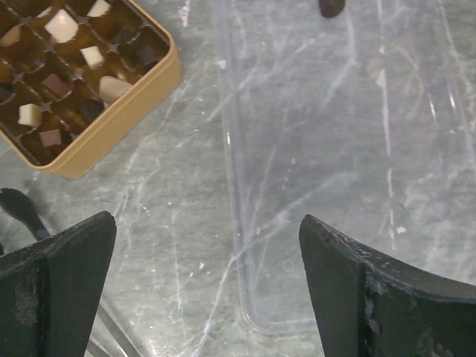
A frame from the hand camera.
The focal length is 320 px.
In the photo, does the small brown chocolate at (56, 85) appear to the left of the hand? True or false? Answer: True.
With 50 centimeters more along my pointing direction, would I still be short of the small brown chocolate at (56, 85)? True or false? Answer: False.
